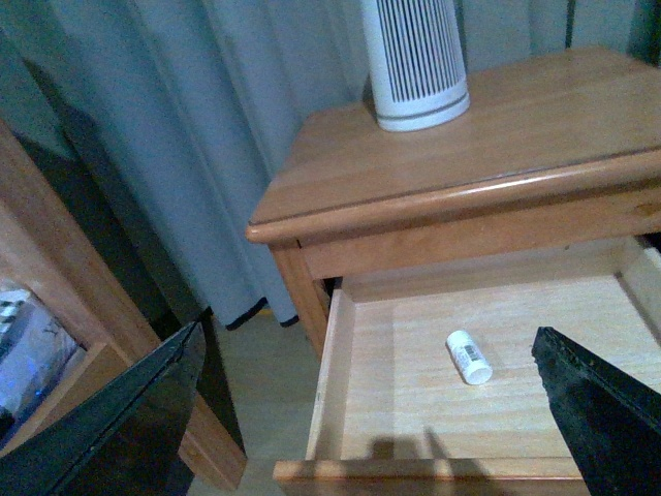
Is the gap between the camera and the bottle seen at 468,359 smaller than 1000mm? Answer yes or no. -> yes
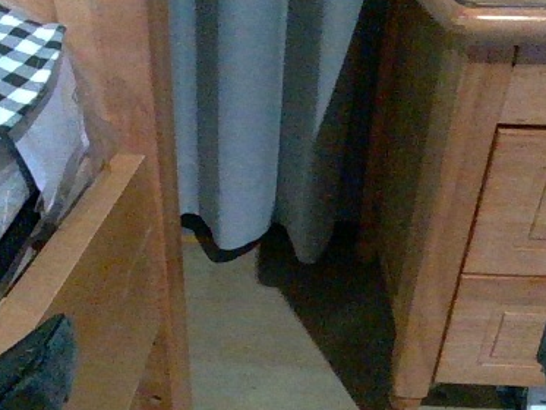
Is the gap between the camera and the spot at 375,213 smaller than 440mm? Answer yes or no. -> no
